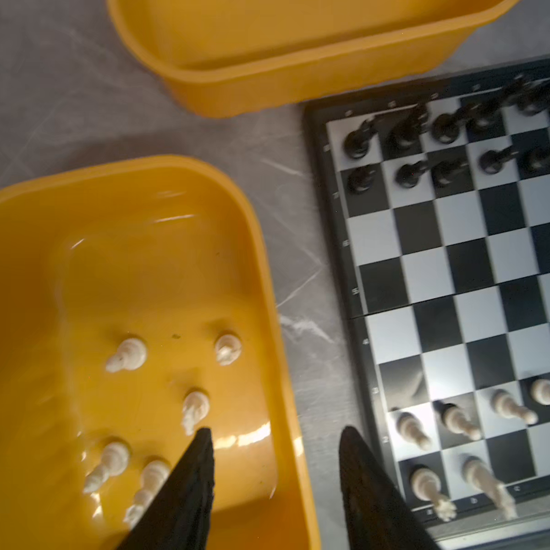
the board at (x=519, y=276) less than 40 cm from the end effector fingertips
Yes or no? Yes.
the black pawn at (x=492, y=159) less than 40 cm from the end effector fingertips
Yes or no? Yes.
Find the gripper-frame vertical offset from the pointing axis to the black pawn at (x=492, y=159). Up by 5.6 cm.
